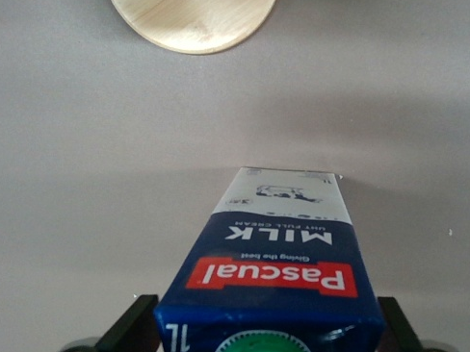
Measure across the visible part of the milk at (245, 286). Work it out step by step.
Real size ≈ 6.8 cm
Opposite edges: (169, 286), (371, 286)
Apparent size = 371 − 169 = 202 px
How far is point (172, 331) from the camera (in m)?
0.110
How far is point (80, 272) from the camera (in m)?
0.320
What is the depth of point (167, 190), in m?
0.300
